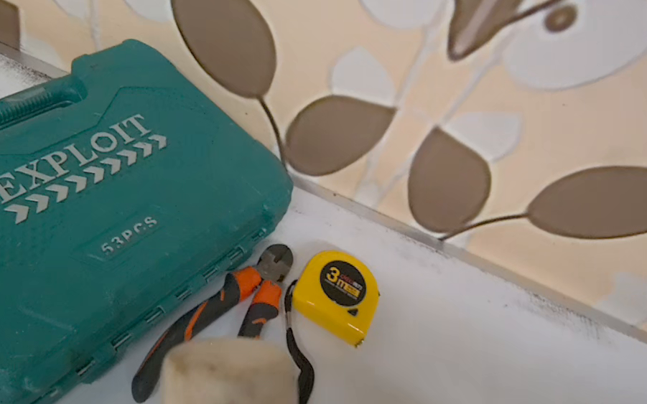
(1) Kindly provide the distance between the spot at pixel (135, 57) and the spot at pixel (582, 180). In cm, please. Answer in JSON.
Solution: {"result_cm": 35.9}
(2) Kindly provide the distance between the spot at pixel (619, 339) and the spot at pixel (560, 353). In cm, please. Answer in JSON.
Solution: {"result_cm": 7.0}
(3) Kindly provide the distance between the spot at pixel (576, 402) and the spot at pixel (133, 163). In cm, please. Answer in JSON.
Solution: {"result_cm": 36.7}
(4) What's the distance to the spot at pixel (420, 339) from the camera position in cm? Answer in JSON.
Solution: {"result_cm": 37.7}
